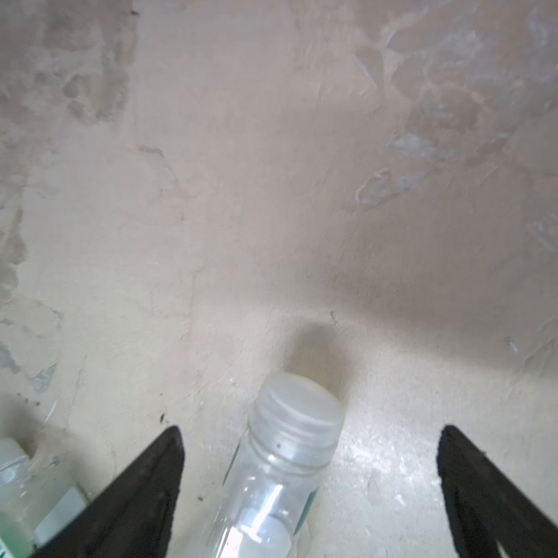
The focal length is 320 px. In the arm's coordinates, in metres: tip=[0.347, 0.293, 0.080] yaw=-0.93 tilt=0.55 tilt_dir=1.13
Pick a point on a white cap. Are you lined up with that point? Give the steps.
White cap: at (295, 421)
Spot straight below the gripper: (342, 386)
Error right in the image ≈ -0.013 m
Error up in the image ≈ -0.003 m
Image right, in the arm's axes = (cos(yaw), sin(yaw)) = (cos(-0.93), sin(-0.93)) = (0.598, -0.802)
Image up, in the arm's axes = (-sin(yaw), cos(yaw)) = (0.802, 0.598)
Move = error right * image right + error up * image up = -0.013 * (0.598, -0.802) + (-0.003) * (0.802, 0.598) = (-0.010, 0.009) m
Target = tip + move = (0.347, 0.293) + (-0.010, 0.009) = (0.337, 0.302) m
Distance to move = sqrt((-0.010)^2 + 0.009^2) = 0.013 m
Lined up (within 0.02 m)? 0.013 < 0.02, so yes
